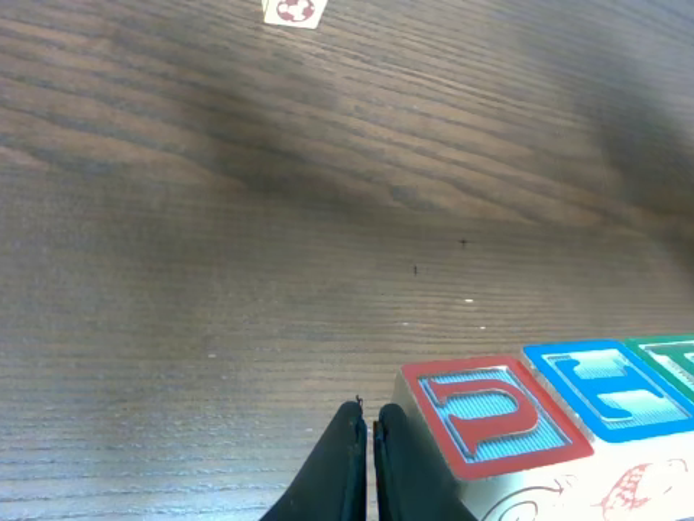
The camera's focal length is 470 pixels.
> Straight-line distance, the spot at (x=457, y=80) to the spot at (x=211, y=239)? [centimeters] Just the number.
19
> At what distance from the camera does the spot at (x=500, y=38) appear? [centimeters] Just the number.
33
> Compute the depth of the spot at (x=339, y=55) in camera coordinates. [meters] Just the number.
0.28
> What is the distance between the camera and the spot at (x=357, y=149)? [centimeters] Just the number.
27
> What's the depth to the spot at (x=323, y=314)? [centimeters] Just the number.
24
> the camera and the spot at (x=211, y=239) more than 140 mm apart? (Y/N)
Y.
